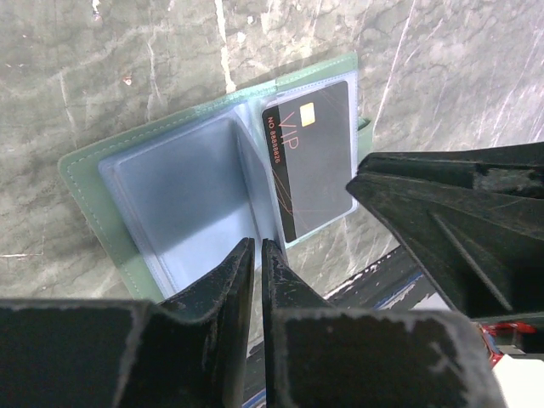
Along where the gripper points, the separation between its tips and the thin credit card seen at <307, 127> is 62 millimeters.
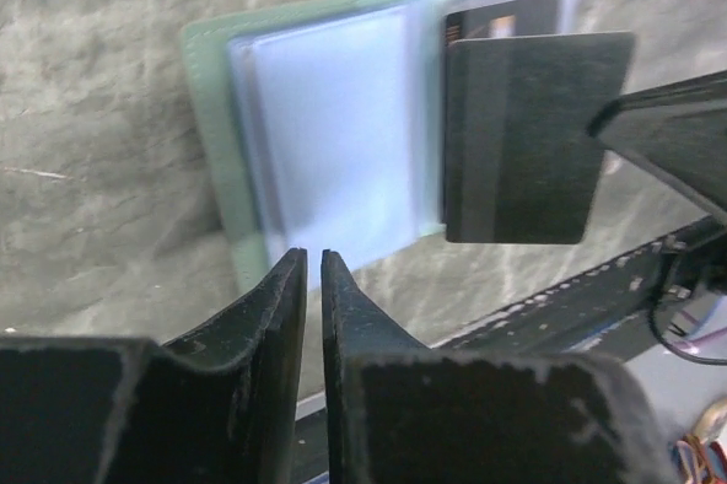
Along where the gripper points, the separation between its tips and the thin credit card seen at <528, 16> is 85 millimeters.
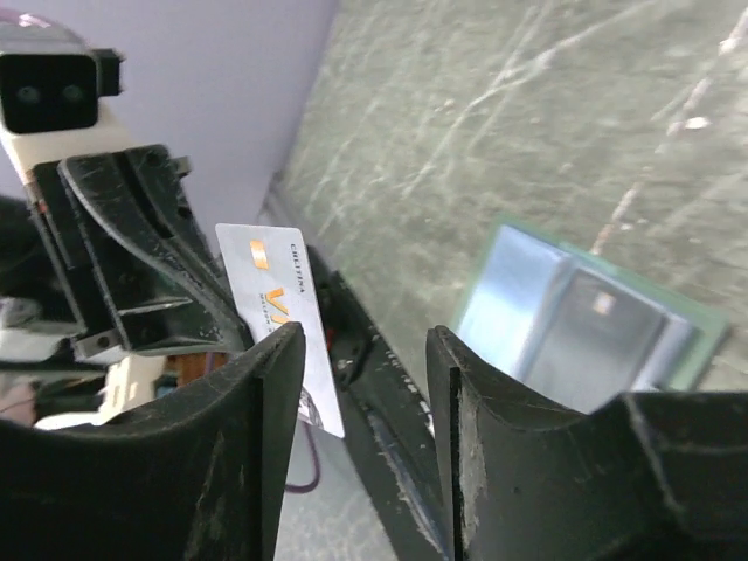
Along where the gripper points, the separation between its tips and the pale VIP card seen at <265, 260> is 30 millimeters.
